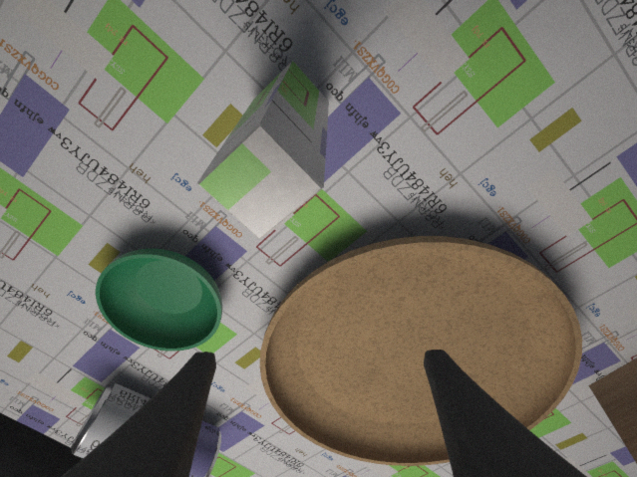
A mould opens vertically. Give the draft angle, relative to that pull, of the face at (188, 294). 90 degrees
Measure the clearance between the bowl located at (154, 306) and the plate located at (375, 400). 4 centimetres
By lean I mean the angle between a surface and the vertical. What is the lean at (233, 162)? 90 degrees
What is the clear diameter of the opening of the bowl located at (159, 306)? 9 centimetres
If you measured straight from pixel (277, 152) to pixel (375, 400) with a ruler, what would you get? 33 centimetres
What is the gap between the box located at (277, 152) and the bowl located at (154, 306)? 12 centimetres
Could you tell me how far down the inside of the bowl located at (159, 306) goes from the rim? 2 centimetres
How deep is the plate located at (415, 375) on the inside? 3 centimetres
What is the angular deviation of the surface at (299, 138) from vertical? 0 degrees
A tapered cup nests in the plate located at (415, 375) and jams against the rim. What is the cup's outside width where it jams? 25 centimetres
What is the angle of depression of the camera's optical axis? 59 degrees
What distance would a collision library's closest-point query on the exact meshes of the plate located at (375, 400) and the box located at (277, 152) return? 9 centimetres
